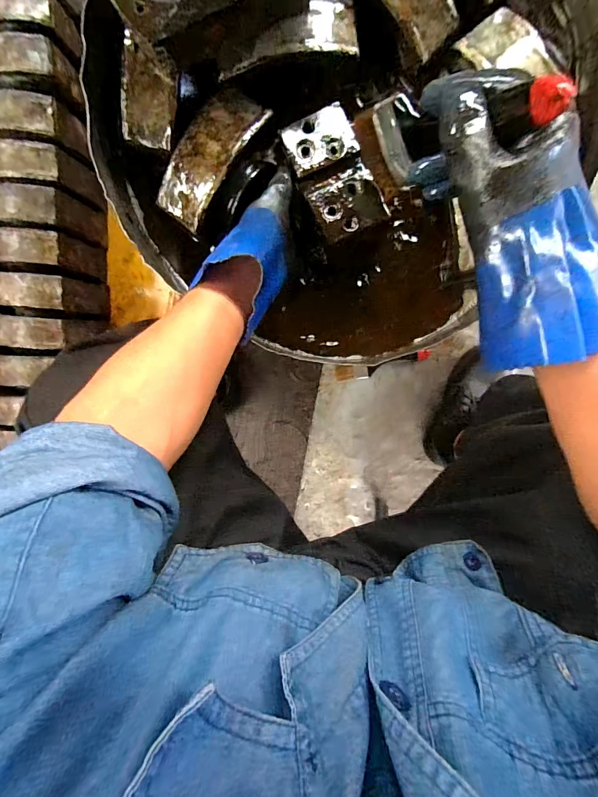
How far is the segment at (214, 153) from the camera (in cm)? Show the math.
Opposite edges: (246, 97), (170, 216)
Actual size ≈ 16.1 cm
Size in pixels = sqrt((246 - 170)^2 + (216 - 97)^2) = 141 px
Focal length ≈ 360 px
Distance from the camera = focal length * actual size / size in pixels = 360 * 16.1 / 141 = 41.1 cm
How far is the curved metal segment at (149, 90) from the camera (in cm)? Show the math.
Opposite edges: (150, 44), (146, 149)
Actual size ≈ 11.7 cm
Size in pixels = sqrt((150 - 146)^2 + (149 - 44)^2) = 105 px
Distance from the camera = focal length * actual size / size in pixels = 360 * 11.7 / 105 = 40.1 cm
